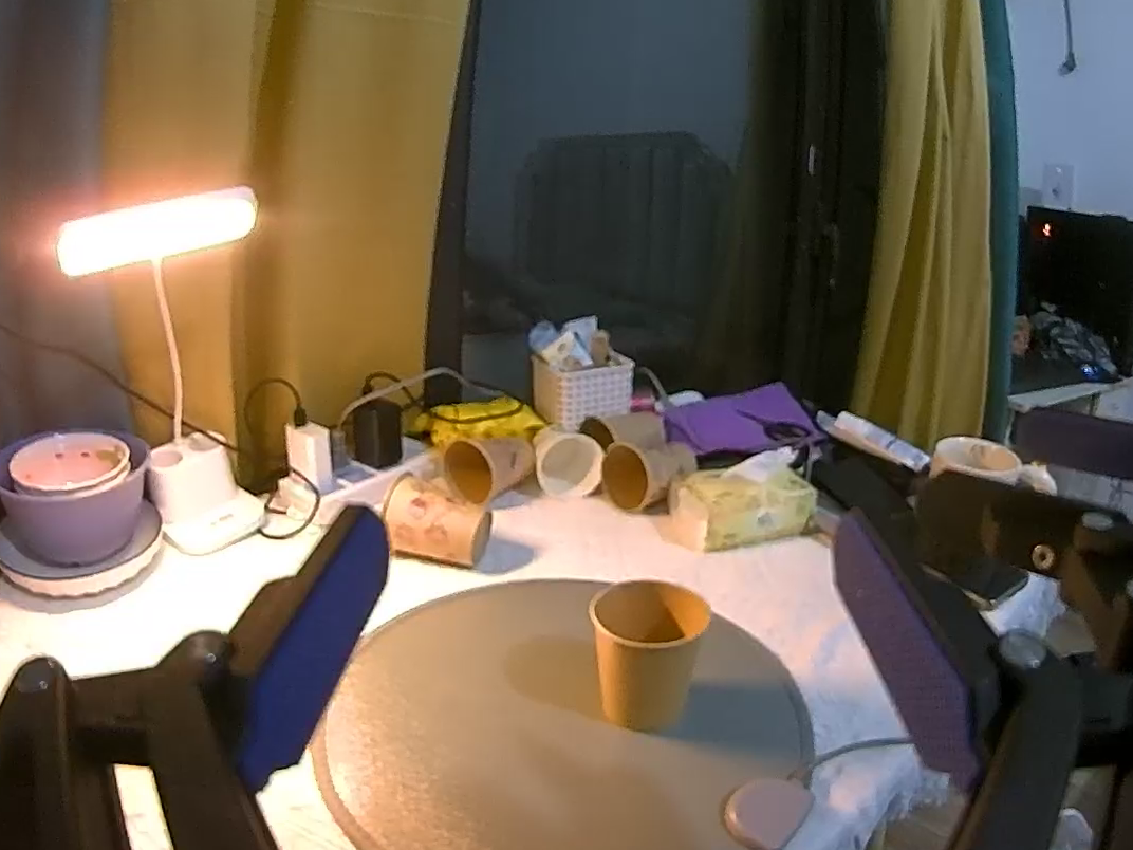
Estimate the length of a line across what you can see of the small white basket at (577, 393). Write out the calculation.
True size: about 11.8 cm
Edges: (534, 393), (631, 389)
Size in the image = sqrt((631 - 534)^2 + (393 - 389)^2) = 97 px
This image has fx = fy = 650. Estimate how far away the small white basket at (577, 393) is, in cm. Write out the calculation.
Depth = focal length * true size / size in the image = 650 * 11.8 / 97 = 79.1 cm
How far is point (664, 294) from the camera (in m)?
1.21
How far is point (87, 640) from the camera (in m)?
0.32
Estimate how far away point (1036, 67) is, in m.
1.77
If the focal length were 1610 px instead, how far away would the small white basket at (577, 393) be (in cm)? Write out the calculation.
Depth = focal length * true size / size in the image = 1610 * 11.8 / 97 = 195.9 cm
